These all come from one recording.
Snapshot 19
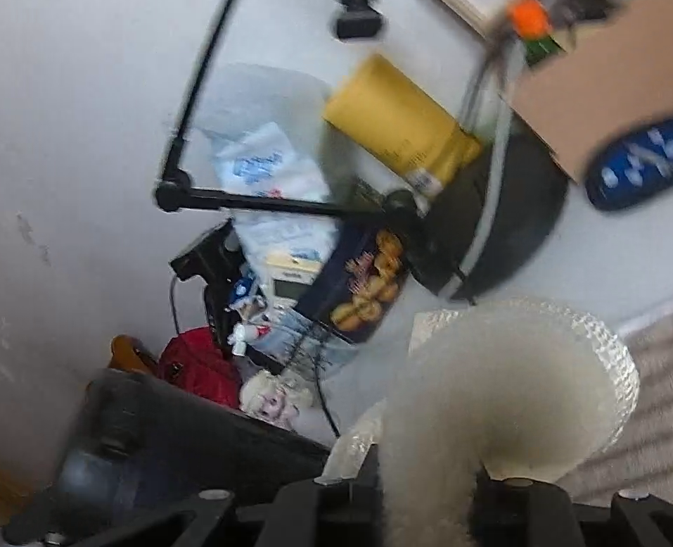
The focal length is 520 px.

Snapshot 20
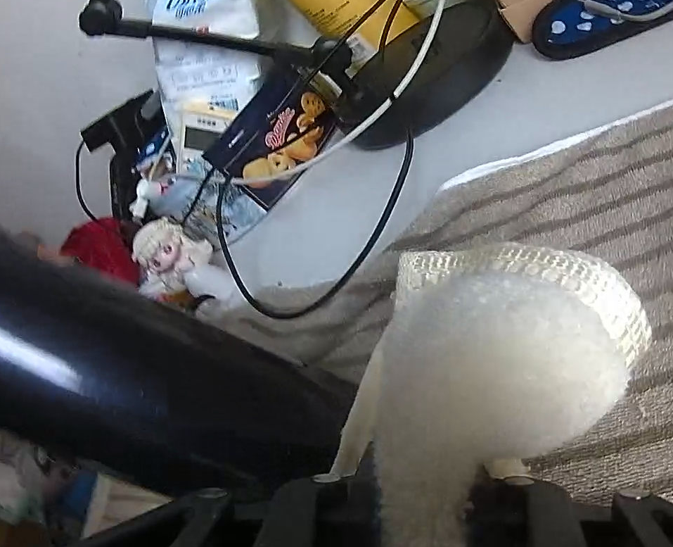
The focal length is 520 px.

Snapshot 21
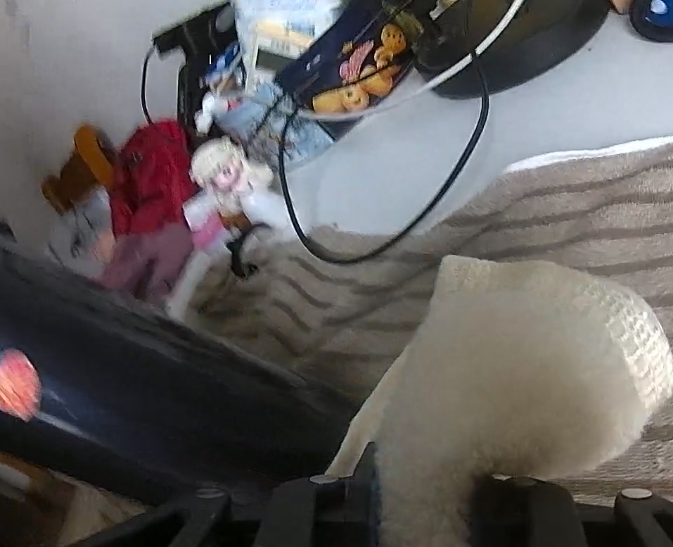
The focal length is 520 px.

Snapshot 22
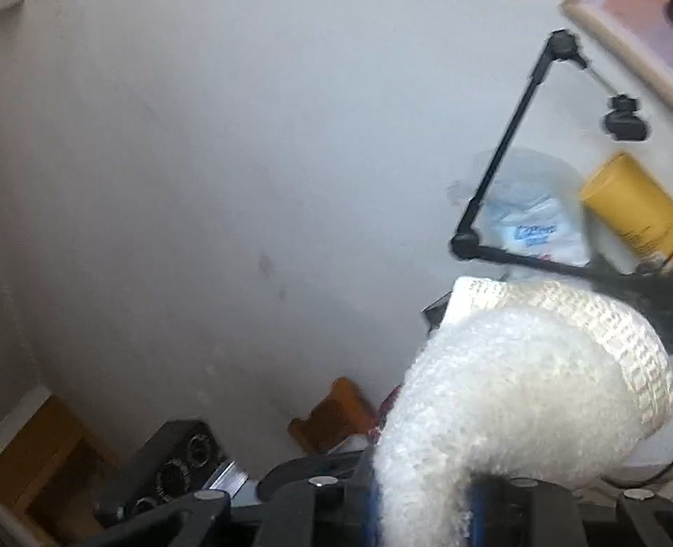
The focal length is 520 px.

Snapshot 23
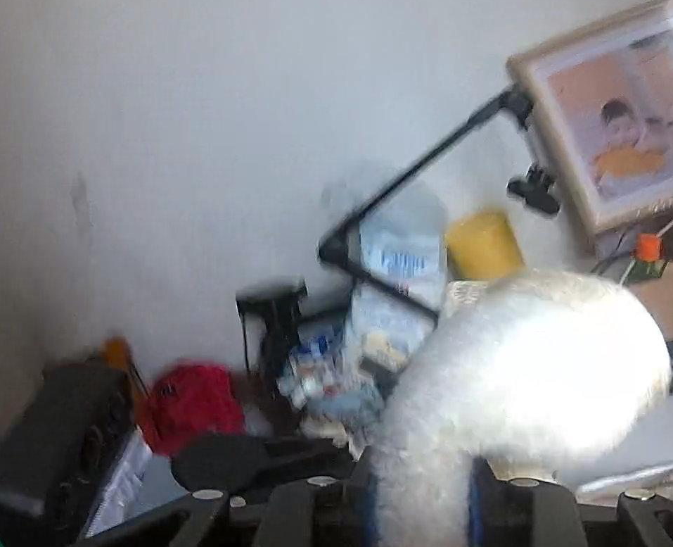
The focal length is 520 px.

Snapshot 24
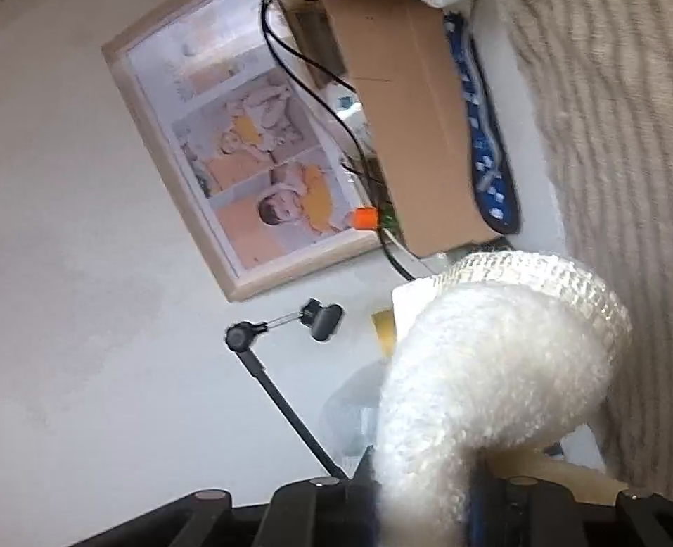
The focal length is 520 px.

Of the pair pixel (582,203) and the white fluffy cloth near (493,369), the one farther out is pixel (582,203).
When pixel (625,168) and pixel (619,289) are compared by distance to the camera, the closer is pixel (625,168).
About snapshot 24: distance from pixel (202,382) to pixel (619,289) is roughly 603 millimeters
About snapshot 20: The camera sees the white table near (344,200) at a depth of 365 millimeters.
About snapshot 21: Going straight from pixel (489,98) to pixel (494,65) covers 23 millimeters.
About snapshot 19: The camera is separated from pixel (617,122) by 308 millimeters.
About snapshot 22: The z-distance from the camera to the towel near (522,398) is 99 millimeters.
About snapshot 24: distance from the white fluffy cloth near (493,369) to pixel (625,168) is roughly 153 millimeters
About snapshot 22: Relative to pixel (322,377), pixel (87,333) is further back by 663 millimeters.
